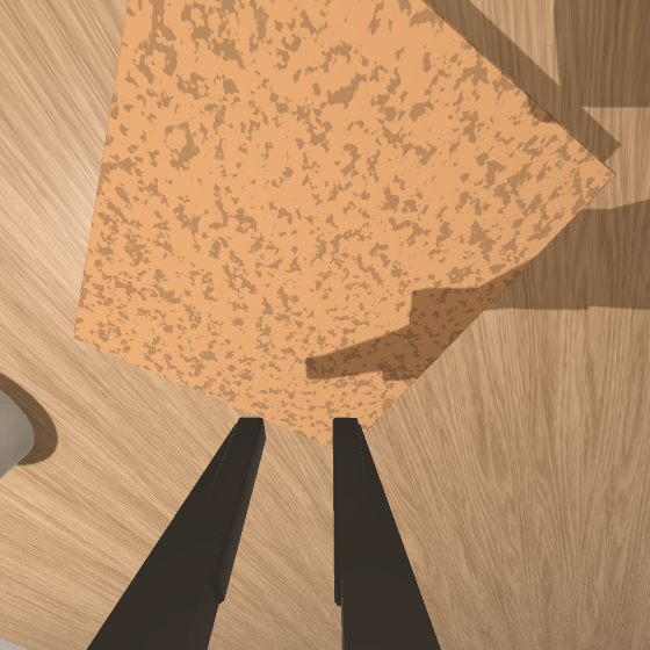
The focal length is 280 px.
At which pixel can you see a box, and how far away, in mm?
(313, 200), 80 mm

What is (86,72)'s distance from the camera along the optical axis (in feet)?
0.344

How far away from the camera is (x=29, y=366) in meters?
0.174

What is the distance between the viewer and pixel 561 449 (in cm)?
19.5

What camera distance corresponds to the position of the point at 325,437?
5.01 inches

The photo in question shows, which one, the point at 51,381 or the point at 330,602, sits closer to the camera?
the point at 51,381

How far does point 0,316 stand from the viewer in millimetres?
158

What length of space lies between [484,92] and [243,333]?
97 millimetres

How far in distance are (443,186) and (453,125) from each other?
14mm

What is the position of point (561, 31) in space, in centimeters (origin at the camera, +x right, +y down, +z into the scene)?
(8.1, -10.1, 9.6)

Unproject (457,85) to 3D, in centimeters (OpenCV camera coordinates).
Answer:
(3.2, -5.8, 6.7)

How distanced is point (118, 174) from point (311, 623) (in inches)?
20.91

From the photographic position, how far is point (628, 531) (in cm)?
24.1

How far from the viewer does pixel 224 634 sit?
0.402 meters

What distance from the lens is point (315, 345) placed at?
0.104m

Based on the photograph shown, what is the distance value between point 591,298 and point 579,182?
0.096 m

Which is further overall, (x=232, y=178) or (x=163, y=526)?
(x=163, y=526)

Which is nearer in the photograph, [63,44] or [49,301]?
[63,44]
